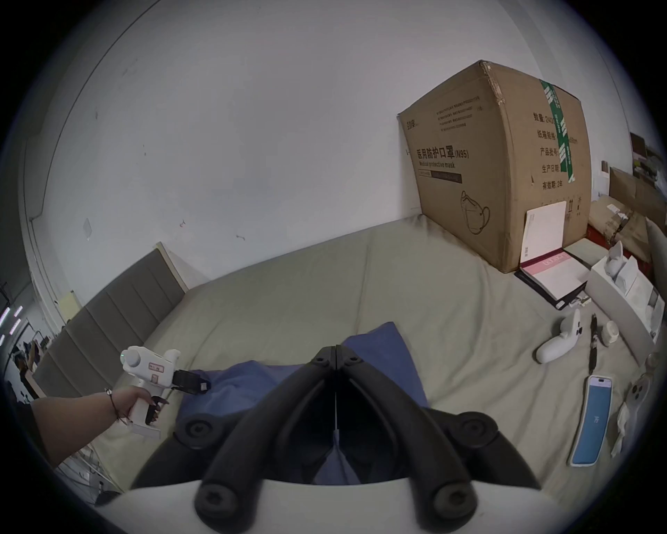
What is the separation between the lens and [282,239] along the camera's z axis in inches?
38.22

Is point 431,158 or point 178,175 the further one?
point 178,175

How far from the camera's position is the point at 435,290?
42.0 cm

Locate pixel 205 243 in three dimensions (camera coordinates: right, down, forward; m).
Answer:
(-0.732, -0.138, 0.970)

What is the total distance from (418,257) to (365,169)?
498mm

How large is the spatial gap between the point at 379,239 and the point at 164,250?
1295mm

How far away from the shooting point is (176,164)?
29.54 inches

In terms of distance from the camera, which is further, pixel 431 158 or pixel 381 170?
pixel 381 170

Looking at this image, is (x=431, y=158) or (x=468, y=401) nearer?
(x=468, y=401)

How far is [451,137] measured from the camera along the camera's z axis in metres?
0.421

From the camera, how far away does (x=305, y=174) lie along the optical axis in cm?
82.8

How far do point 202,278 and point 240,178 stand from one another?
26.71 inches

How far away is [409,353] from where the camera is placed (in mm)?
305

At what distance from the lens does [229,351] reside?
450 mm

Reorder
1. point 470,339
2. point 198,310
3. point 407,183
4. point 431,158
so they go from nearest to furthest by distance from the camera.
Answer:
point 470,339
point 431,158
point 198,310
point 407,183

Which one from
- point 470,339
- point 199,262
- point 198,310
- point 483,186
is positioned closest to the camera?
point 470,339

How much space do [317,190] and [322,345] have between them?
700mm

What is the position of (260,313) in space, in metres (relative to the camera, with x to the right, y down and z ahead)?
(-0.226, 0.144, 0.572)

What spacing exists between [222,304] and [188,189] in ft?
2.185

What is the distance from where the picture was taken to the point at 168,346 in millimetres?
549

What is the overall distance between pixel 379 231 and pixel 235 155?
0.775 meters

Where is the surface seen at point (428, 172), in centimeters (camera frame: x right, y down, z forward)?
(38.0, -37.9, 66.9)

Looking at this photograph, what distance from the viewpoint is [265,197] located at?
872 mm
